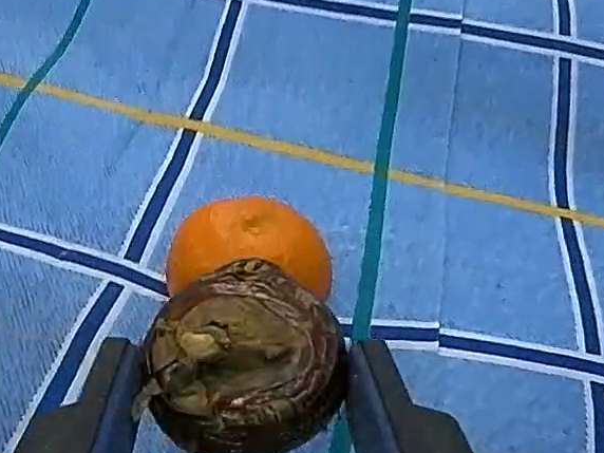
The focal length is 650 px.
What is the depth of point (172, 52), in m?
0.287
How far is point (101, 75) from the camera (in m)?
0.283
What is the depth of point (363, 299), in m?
0.196
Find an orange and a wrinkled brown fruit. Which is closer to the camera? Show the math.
Orange: at (251, 226), depth ≈ 17.6 cm
Wrinkled brown fruit: at (245, 364), depth ≈ 11.1 cm
Depths: 11.1 < 17.6
Answer: wrinkled brown fruit
